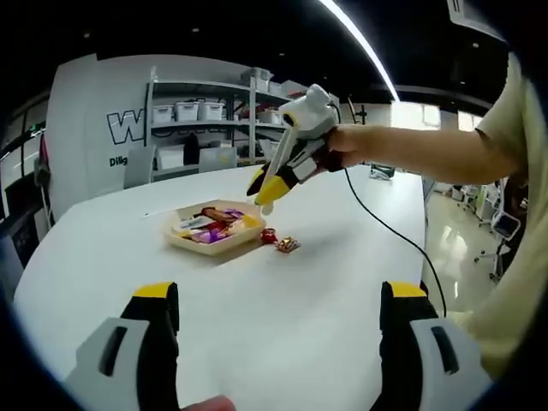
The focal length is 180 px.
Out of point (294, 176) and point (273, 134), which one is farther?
point (273, 134)

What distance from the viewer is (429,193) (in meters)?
0.646

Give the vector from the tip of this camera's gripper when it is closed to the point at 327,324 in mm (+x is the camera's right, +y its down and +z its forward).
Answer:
(55, 74, 32)

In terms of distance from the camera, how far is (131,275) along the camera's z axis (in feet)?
0.644

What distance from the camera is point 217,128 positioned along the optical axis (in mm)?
2600

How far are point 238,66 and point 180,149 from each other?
82.86 inches

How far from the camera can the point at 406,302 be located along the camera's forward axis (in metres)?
0.068

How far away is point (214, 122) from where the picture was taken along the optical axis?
204.9 centimetres

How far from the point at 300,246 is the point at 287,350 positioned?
19.6cm

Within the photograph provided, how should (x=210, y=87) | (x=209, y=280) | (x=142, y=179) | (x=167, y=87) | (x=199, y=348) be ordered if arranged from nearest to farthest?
(x=199, y=348) → (x=209, y=280) → (x=142, y=179) → (x=167, y=87) → (x=210, y=87)

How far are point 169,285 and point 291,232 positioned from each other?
28.6 centimetres

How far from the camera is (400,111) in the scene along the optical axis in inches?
151.72

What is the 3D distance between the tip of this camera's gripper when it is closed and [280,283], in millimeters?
109

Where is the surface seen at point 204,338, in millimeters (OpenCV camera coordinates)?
(-73, 131, 133)

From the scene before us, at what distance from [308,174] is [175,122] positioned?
2084mm

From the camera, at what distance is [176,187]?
0.741m

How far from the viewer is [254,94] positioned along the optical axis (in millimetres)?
2404

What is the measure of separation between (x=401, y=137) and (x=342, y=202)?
0.325 m

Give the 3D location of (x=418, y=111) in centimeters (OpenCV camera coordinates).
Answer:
(399.6, -268.8, 346.7)

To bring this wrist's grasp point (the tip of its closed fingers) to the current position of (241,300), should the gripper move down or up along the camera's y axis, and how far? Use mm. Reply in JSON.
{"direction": "down", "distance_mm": 61}

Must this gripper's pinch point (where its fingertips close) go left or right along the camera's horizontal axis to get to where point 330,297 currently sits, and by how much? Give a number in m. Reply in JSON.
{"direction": "right", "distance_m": 0.067}

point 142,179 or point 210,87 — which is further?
point 210,87

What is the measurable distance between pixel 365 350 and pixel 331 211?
0.382 metres

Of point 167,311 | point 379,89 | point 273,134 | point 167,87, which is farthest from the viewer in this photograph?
point 379,89

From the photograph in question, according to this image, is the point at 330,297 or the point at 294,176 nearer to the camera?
the point at 330,297

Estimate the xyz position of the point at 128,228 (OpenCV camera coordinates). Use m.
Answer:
(-0.380, 0.056, 0.340)

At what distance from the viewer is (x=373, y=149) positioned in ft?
0.849
